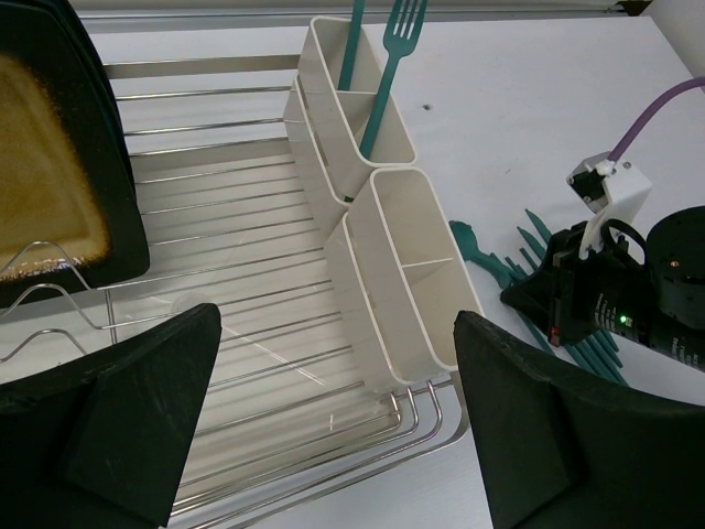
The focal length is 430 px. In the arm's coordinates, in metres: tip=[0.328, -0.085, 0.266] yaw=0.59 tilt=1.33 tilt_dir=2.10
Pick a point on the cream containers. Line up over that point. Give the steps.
Cream containers: at (413, 270)
Going straight down, the gripper lands at: (277, 405)
Offset right in the picture ≈ 0.065 m
Offset up in the picture ≈ 0.063 m
Picture right, in the arm's axes = (cos(yaw), sin(yaw)) = (cos(0.59), sin(0.59)) = (0.831, 0.556)
Picture up, in the arm's axes = (-sin(yaw), cos(yaw)) = (-0.556, 0.831)
Move = offset right * picture right + offset up * picture up = 0.065 * (0.831, 0.556) + 0.063 * (-0.556, 0.831) = (0.019, 0.088) m
Target = tip + move = (0.328, -0.085) + (0.019, 0.088) = (0.347, 0.003) m
Distance to move = sqrt(0.019^2 + 0.088^2) = 0.090 m
Lined up to begin with (within 0.02 m)? 0.090 >= 0.02, so no
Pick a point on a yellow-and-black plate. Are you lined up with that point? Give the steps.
Yellow-and-black plate: at (55, 165)
Going straight down, the gripper lands at: (277, 405)
Offset right in the picture ≈ -0.144 m
Offset up in the picture ≈ 0.103 m
Picture right, in the arm's axes = (cos(yaw), sin(yaw)) = (cos(0.59), sin(0.59)) = (0.831, 0.556)
Picture up, in the arm's axes = (-sin(yaw), cos(yaw)) = (-0.556, 0.831)
Move = offset right * picture right + offset up * picture up = -0.144 * (0.831, 0.556) + 0.103 * (-0.556, 0.831) = (-0.177, 0.006) m
Target = tip + move = (0.328, -0.085) + (-0.177, 0.006) = (0.151, -0.079) m
Distance to move = sqrt((-0.177)^2 + 0.006^2) = 0.177 m
Lined up (within 0.02 m)? 0.177 >= 0.02, so no
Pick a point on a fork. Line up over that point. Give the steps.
Fork: at (391, 66)
Going straight down, the gripper lands at: (277, 405)
Offset right in the picture ≈ 0.044 m
Offset up in the picture ≈ 0.198 m
Picture right, in the arm's axes = (cos(yaw), sin(yaw)) = (cos(0.59), sin(0.59)) = (0.831, 0.556)
Picture up, in the arm's axes = (-sin(yaw), cos(yaw)) = (-0.556, 0.831)
Move = offset right * picture right + offset up * picture up = 0.044 * (0.831, 0.556) + 0.198 * (-0.556, 0.831) = (-0.074, 0.189) m
Target = tip + move = (0.328, -0.085) + (-0.074, 0.189) = (0.254, 0.104) m
Distance to move = sqrt((-0.074)^2 + 0.189^2) = 0.203 m
Lined up to begin with (within 0.02 m)? 0.203 >= 0.02, so no
